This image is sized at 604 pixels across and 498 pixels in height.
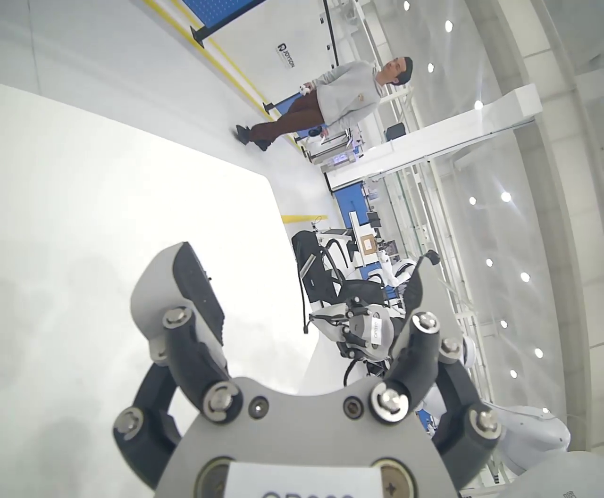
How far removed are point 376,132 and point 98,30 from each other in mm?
4937

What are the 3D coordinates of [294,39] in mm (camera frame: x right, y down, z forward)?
(-146, -2196, 2260)

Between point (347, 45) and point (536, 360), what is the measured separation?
7077mm

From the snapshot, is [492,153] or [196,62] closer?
[196,62]

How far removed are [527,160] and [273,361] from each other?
4.770 m

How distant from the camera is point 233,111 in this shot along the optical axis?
2.242 metres

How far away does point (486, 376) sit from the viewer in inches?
193.11

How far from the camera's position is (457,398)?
70mm

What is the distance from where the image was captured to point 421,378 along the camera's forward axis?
6.7 centimetres

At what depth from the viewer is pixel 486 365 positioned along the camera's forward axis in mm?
4889

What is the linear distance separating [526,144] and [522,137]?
12.5cm

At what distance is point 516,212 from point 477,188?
0.889m

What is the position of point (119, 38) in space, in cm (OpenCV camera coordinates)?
(-105.7, -117.8, 113.4)

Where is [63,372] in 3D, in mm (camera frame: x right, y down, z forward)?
(-214, 108, 181)

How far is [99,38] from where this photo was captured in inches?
40.20

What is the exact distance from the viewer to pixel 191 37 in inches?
70.94

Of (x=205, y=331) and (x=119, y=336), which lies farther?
(x=119, y=336)

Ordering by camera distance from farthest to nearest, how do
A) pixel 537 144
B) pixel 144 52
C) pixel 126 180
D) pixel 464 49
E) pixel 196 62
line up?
pixel 464 49 > pixel 537 144 > pixel 196 62 > pixel 144 52 > pixel 126 180

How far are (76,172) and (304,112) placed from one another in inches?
88.19

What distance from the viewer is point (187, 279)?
0.090 metres

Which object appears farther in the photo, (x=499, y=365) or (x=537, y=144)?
(x=499, y=365)

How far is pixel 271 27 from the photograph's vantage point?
6.745 ft

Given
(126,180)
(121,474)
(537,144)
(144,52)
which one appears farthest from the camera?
(537,144)
